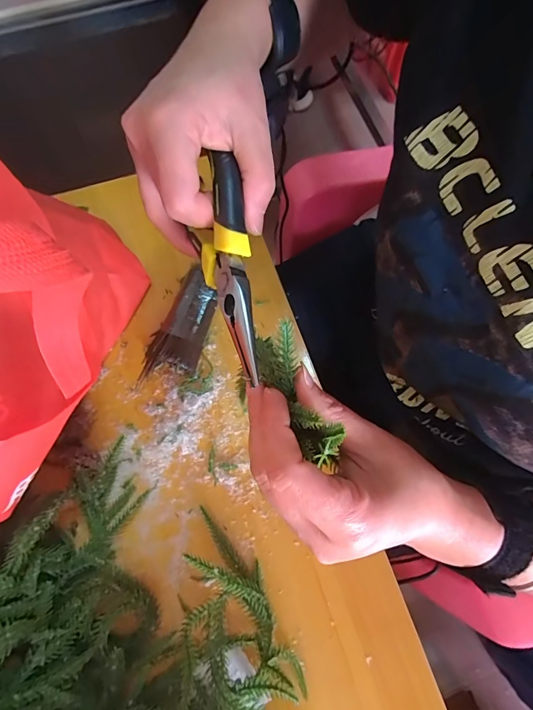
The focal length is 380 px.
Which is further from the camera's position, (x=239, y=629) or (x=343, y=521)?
(x=239, y=629)

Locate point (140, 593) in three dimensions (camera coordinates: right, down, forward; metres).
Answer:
(-0.094, 0.178, 0.286)

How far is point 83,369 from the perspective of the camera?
233 millimetres

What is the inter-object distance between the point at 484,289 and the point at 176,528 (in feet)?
0.930

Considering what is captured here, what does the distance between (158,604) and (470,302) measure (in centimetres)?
30.8

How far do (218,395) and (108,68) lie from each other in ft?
1.718

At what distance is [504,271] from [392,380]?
0.142 m

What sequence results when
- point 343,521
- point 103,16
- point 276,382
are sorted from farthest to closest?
point 103,16 > point 276,382 > point 343,521

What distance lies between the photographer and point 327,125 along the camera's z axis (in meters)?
1.139

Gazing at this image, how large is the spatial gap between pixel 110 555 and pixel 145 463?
0.240 feet

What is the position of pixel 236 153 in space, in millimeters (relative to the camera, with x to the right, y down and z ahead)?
(-16, -104, 198)

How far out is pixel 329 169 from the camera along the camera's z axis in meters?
0.435

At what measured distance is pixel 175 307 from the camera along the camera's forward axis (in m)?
0.361

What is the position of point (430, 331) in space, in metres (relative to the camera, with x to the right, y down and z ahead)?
(0.099, -0.014, 0.230)

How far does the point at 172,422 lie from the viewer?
1.123 feet

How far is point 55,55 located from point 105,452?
513 millimetres

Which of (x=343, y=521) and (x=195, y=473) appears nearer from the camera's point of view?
(x=343, y=521)

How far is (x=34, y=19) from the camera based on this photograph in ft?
1.496

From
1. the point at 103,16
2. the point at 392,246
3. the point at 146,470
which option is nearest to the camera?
the point at 392,246

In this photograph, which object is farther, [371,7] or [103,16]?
[103,16]

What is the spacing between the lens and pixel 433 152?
0.662ft

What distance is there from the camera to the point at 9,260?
119 millimetres

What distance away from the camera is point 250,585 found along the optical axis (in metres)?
0.283
